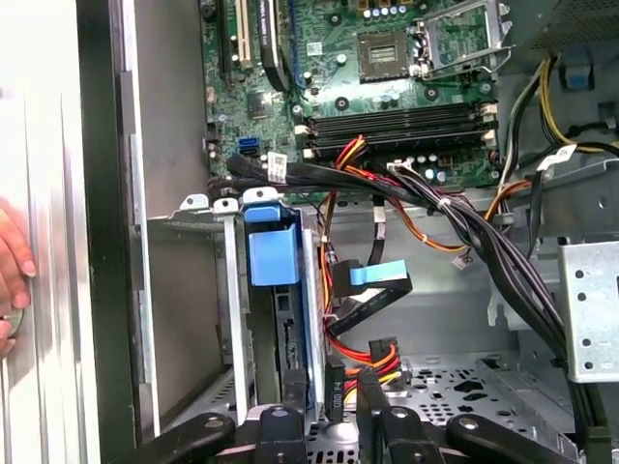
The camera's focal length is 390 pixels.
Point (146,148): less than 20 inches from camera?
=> Yep.
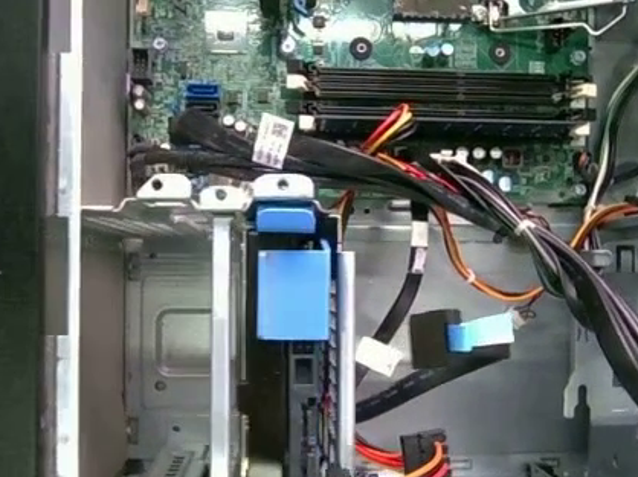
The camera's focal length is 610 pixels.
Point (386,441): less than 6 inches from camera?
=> Nope.
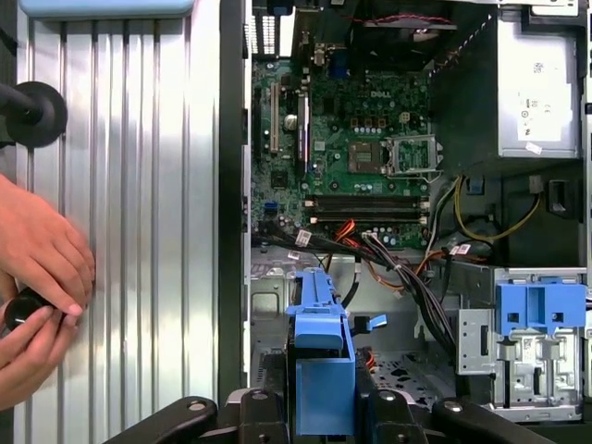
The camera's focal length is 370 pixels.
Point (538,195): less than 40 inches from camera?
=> Yep.
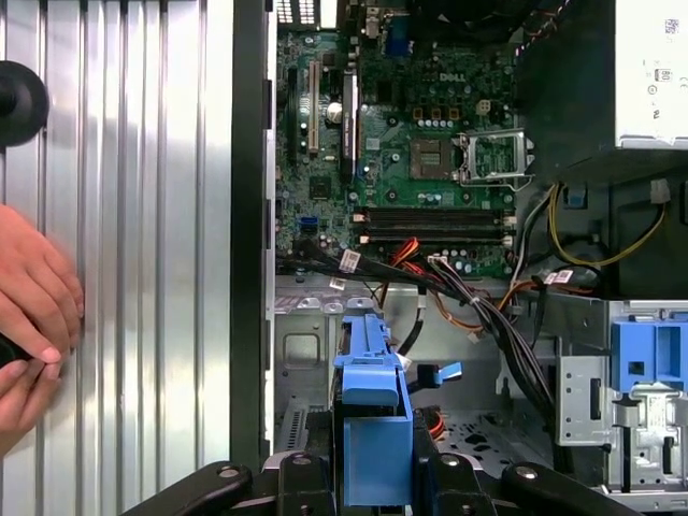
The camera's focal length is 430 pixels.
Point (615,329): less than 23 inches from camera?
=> Yep.
